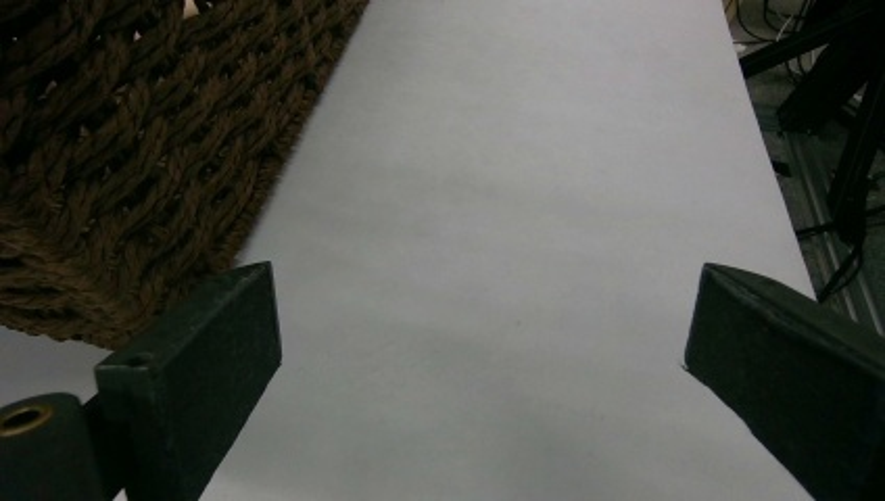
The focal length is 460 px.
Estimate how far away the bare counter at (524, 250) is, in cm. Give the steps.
Actual size: about 20.1 cm
Edge pixels: (245, 250), (798, 250)
Size in pixels = 798 - 245 = 553 px
Distance from the camera = focal length * actual size / size in pixels = 460 * 20.1 / 553 = 16.7 cm
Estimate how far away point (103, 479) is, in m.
0.054
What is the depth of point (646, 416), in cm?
13.1
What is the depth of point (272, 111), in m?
0.162
